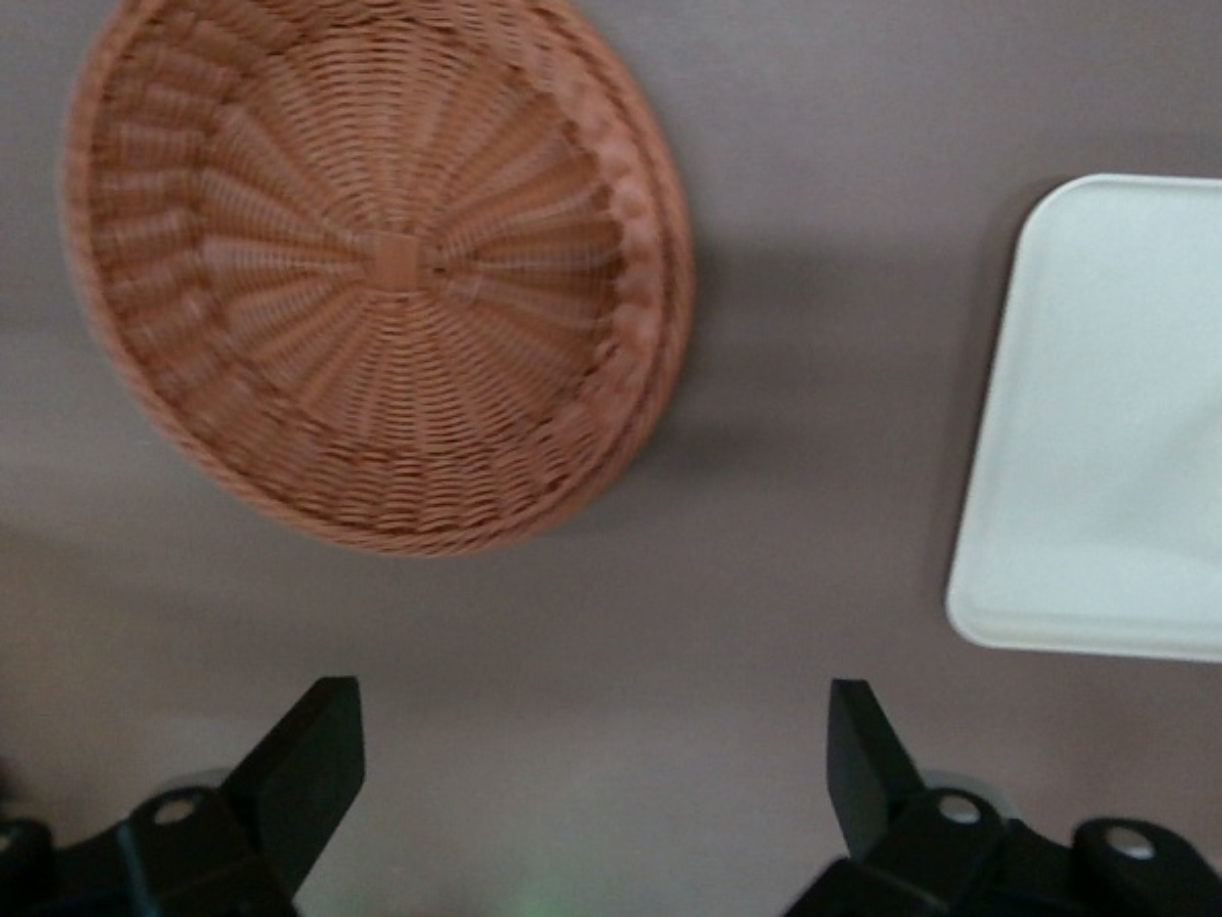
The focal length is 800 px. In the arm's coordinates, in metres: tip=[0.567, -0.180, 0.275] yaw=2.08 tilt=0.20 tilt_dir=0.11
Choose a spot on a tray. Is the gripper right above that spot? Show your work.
Tray: pixel (1116, 428)
Spot straight below the gripper: (669, 384)
Offset right in the picture ≈ 0.236 m
Offset up in the picture ≈ -0.038 m
Picture right, in the arm's axes = (cos(yaw), sin(yaw)) = (cos(2.08), sin(2.08)) = (-0.487, 0.873)
Picture up, in the arm's axes = (-sin(yaw), cos(yaw)) = (-0.873, -0.487)
Move = offset right × picture right + offset up × picture up = 0.236 × (-0.487, 0.873) + (-0.038) × (-0.873, -0.487) = (-0.082, 0.225) m
Goal = tip + move = (0.567, -0.180) + (-0.082, 0.225) = (0.485, 0.045) m
Length of the move = √((-0.082)² + 0.225²) = 0.239 m
Lined up (within 0.02 m)? 0.239 ≥ 0.02, so no
